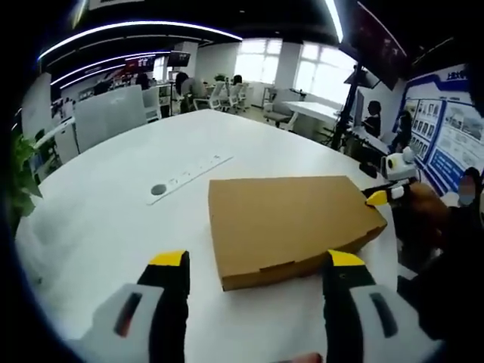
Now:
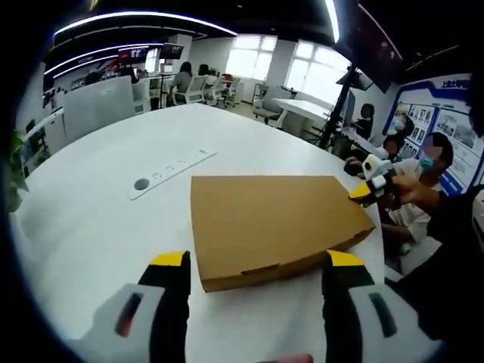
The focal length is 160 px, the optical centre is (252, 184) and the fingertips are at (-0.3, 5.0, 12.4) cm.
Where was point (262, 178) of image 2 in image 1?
[278, 180]
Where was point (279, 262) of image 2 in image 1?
[294, 259]
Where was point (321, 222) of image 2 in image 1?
[334, 220]
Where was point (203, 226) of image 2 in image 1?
[221, 227]
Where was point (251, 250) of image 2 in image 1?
[267, 249]
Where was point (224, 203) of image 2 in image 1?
[241, 204]
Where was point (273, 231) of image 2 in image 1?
[288, 230]
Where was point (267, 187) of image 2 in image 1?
[282, 189]
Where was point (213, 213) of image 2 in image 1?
[231, 214]
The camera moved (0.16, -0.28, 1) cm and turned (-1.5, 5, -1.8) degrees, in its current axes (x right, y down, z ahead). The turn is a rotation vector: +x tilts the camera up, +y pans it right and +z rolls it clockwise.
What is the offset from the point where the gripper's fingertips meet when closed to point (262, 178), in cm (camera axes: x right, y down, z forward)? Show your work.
Same point in image 1: (278, 180)
Lens distortion: small
Without the rotation = (278, 180) rotated by (1.5, -5, 1.8) degrees = (264, 176)
Disparity in x = 264 - 262 = 2 px, too small to triangulate
Depth by eye ≈ 26.7 cm
Right of the camera = (x - centre x) · depth / focal length = (262 - 252) · 26.7 / 160 = 1.7 cm
Down from the camera = (y - centre y) · depth / focal length = (178 - 184) · 26.7 / 160 = -1.0 cm
Offset = (right, down, depth) - fingertips = (1.7, -1.0, 26.7) - (-0.3, 5.0, 12.4) = (2.0, -6.0, 14.3) cm
Would closing now pinch that exact spot? no
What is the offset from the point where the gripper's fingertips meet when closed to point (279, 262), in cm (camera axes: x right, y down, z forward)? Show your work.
Same point in image 1: (294, 259)
Lens distortion: small
Without the rotation = (294, 259) rotated by (1.5, -5, 1.8) degrees = (277, 254)
Disparity in y = 254 - 262 = -8 px, too small to triangulate
Depth by eye ≈ 15.5 cm
Right of the camera ≈ 2.9 cm
Down from the camera ≈ 8.3 cm
Offset = (right, down, depth) - fingertips = (2.9, 8.3, 15.5) - (-0.3, 5.0, 12.4) = (3.2, 3.3, 3.1) cm
Would closing now pinch that exact spot? no
